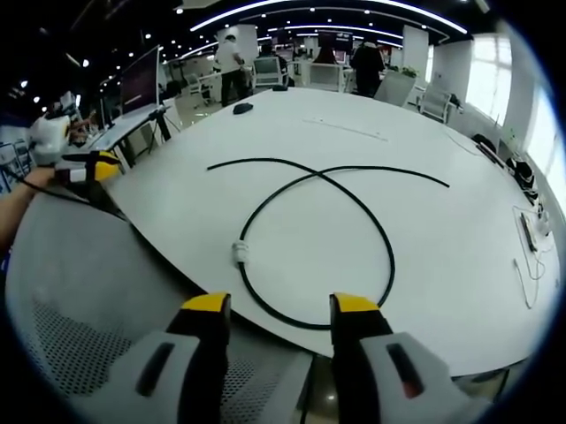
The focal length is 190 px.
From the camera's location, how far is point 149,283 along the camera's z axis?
0.228m

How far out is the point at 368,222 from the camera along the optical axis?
0.930ft

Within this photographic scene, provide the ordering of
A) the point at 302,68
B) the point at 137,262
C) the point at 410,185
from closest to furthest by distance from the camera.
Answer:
the point at 137,262
the point at 410,185
the point at 302,68

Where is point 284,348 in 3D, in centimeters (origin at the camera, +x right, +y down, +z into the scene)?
(0.2, 15.4, 17.3)

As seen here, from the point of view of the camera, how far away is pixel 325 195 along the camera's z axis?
0.329 meters

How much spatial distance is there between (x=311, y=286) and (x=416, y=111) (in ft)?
10.775

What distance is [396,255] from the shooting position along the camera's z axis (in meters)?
0.238

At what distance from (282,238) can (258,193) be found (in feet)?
0.364

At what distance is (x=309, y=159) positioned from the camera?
1.350ft

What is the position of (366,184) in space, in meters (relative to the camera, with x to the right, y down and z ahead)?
(0.169, -0.060, 0.345)

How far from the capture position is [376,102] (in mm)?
795

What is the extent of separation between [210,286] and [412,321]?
10.99 inches

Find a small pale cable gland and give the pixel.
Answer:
[239, 253]

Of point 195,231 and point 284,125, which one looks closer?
point 195,231

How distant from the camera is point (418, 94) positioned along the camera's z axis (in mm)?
1972

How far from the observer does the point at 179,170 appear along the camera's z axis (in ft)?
1.412

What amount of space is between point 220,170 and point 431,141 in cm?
73.2

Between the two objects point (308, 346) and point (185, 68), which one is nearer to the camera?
point (308, 346)
